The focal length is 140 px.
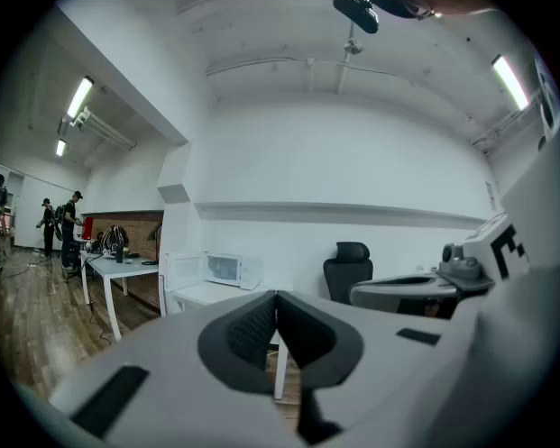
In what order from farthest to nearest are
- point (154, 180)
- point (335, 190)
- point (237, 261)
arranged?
point (154, 180)
point (335, 190)
point (237, 261)

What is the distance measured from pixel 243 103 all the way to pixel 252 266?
6.509 ft

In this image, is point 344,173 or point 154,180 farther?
point 154,180

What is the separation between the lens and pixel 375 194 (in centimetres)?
106.8

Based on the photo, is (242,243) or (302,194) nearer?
(302,194)

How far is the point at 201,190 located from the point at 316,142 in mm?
1238

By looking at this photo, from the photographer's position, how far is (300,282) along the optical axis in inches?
46.08

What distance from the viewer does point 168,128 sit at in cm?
93.4

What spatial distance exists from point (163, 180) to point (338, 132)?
1.89 m

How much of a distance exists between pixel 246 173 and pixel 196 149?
661mm

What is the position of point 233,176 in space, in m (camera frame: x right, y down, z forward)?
(-0.449, -0.461, 1.227)

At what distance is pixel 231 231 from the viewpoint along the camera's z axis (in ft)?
4.29

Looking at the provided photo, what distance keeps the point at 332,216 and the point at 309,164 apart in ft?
1.73

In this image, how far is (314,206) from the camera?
4.102 ft

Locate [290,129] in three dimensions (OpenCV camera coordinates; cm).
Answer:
(11.5, -99.4, 125.5)

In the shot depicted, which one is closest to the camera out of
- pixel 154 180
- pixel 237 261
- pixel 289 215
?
pixel 237 261

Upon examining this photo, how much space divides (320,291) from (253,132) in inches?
68.34

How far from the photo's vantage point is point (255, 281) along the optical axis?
1.00 meters

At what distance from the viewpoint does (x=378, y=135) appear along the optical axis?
3.802ft

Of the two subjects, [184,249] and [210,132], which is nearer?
[184,249]

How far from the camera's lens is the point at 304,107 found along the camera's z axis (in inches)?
51.08

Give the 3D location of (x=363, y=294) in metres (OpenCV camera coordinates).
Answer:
(0.078, 0.065, 0.107)

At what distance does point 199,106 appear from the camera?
3.858 feet
